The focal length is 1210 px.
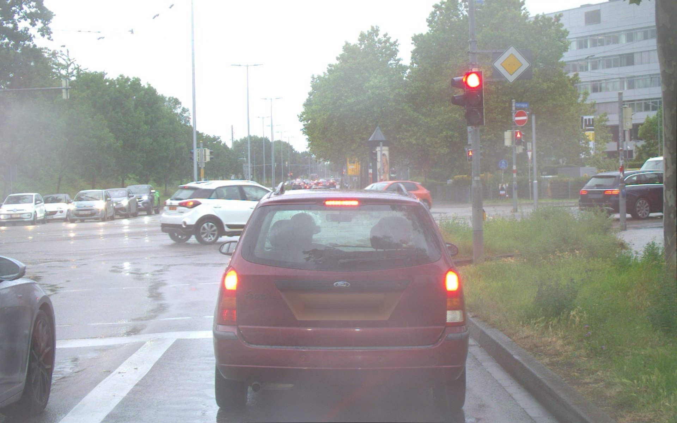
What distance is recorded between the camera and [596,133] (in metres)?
8.21

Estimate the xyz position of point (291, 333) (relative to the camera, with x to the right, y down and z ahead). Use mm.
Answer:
(-270, 752, 7254)

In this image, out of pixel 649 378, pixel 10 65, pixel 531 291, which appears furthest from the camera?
pixel 10 65

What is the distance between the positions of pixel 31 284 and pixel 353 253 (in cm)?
206

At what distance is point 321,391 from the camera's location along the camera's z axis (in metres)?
7.28

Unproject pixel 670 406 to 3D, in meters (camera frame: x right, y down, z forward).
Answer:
(2.00, 1.18, 7.22)

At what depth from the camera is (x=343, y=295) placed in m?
7.33

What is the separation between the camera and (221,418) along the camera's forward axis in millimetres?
7250

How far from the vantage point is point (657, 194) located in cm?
820

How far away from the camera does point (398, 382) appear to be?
23.8 feet

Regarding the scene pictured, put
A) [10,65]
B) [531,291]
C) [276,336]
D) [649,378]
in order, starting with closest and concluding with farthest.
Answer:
[276,336] → [649,378] → [531,291] → [10,65]

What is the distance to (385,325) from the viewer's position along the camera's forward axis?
7279 millimetres

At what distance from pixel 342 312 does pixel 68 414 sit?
2.08 meters

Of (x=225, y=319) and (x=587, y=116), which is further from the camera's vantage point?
(x=587, y=116)

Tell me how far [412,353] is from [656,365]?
2.10 metres

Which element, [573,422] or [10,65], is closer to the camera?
[573,422]

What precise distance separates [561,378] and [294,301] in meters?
2.36

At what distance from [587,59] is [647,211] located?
1.11 metres

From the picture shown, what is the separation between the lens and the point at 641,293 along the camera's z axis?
12.0 metres

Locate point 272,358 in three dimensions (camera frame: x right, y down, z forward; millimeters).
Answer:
(-382, 904, 7263)

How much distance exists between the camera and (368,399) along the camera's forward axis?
8.11 meters

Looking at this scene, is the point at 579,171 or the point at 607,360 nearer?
the point at 579,171

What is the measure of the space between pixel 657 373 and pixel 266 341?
108 inches
